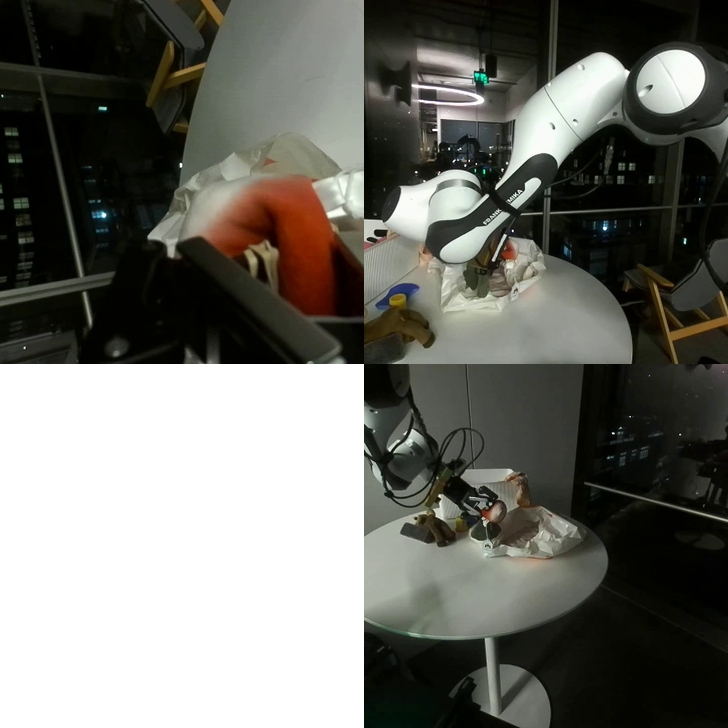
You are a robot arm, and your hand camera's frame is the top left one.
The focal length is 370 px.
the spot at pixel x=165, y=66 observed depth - 1.73 meters.
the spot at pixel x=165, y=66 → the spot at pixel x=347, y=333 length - 1.75 meters.
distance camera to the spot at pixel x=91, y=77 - 2.58 meters.
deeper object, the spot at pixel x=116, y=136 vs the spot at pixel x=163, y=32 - The spot at pixel x=116, y=136.
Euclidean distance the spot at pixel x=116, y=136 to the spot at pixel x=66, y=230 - 1.00 meters.
